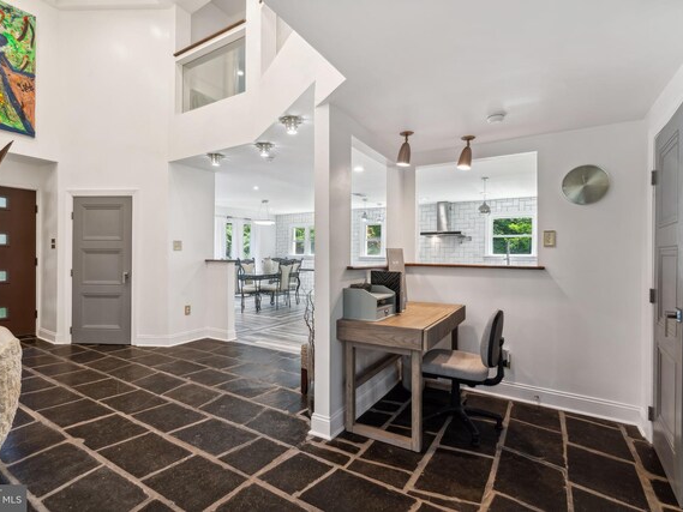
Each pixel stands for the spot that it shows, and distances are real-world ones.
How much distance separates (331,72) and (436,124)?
94 cm

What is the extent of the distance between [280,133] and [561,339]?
9.94 ft

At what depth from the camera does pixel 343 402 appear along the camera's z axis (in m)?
2.48

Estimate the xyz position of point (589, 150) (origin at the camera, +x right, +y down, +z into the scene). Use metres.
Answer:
(1.87, -0.80, 2.77)

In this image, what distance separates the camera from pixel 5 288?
169 inches

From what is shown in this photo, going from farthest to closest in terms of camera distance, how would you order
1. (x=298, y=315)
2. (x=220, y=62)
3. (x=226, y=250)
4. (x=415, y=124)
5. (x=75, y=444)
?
(x=226, y=250)
(x=298, y=315)
(x=220, y=62)
(x=415, y=124)
(x=75, y=444)

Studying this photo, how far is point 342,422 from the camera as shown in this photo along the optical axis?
2.45m

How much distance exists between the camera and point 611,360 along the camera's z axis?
2.71 m

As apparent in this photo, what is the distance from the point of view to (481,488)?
1.85 meters

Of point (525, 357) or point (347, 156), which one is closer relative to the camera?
point (347, 156)

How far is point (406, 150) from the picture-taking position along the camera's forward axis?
2.72 meters

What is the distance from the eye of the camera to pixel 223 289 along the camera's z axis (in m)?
4.73

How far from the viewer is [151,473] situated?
1.88 meters

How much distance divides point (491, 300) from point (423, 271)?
63 centimetres

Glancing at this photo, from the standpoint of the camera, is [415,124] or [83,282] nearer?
[415,124]

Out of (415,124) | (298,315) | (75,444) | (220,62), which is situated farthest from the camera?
(298,315)

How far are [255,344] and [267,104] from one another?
2844 millimetres

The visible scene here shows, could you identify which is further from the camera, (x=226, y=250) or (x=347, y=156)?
(x=226, y=250)

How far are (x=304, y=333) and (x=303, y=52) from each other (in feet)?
11.9

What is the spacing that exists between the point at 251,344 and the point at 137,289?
1.56m

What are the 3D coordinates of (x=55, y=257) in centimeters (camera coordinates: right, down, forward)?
(-359, 2, 434)

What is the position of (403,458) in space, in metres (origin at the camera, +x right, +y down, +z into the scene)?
(0.36, 1.19, 2.11)

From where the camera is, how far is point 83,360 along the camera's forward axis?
3708 mm
